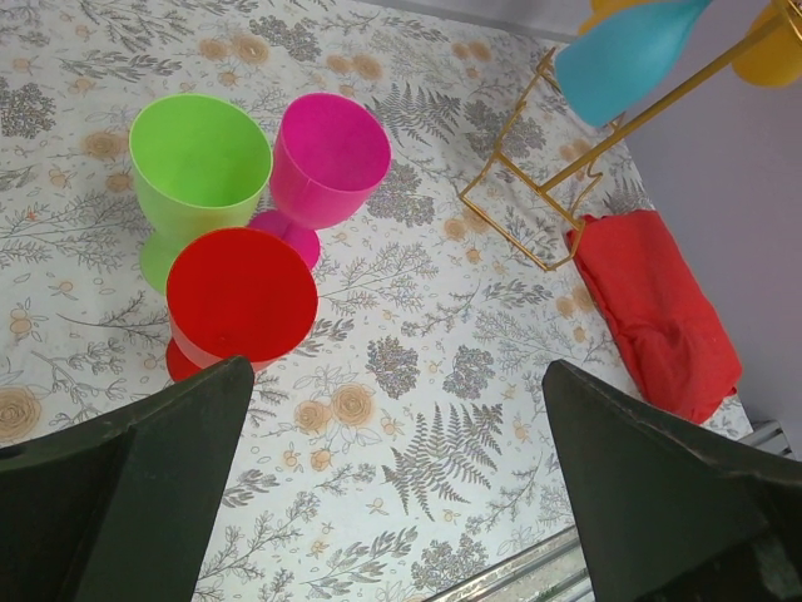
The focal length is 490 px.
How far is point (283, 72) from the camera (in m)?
0.56
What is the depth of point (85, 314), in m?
0.39
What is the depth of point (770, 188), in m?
0.70
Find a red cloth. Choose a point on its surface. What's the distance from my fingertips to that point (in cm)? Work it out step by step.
Where the fingertips would meet: at (391, 368), depth ≈ 14.9 cm
Red cloth: at (678, 351), depth ≈ 64.4 cm
Forward = object depth - fingertip depth = 64.4 - 14.9 = 49.5 cm
Right of the fingertips ≈ 37.0 cm
Down from the fingertips ≈ 4.0 cm
Total distance = √(forward² + right² + down²) = √(49.5² + 37.0² + 4.0²) = 61.9 cm
